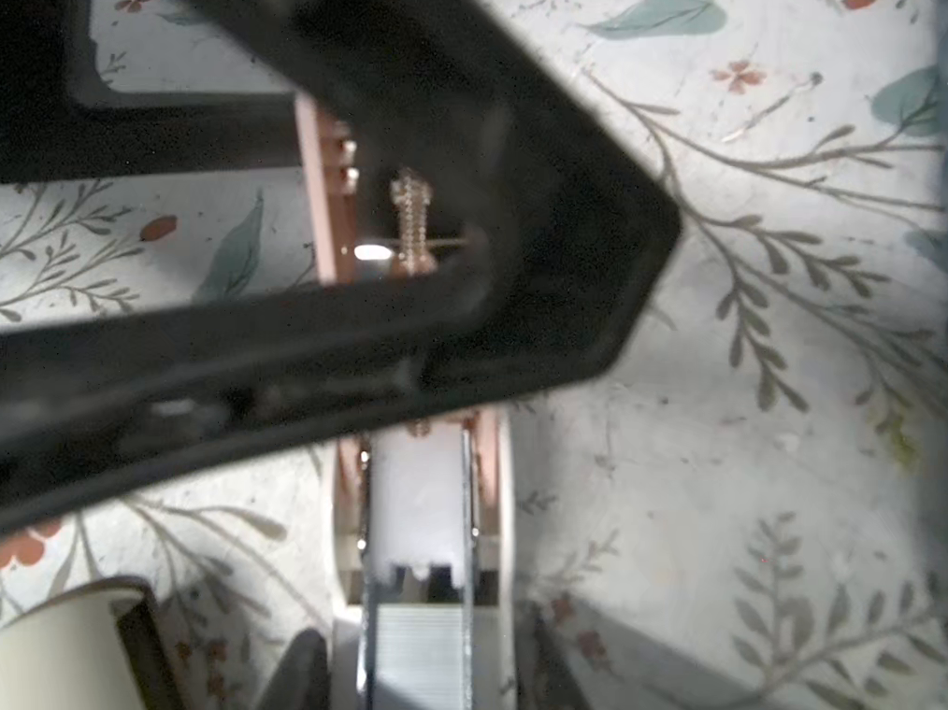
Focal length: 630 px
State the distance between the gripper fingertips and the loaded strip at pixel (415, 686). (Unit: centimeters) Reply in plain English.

Distance is 1.1 cm.

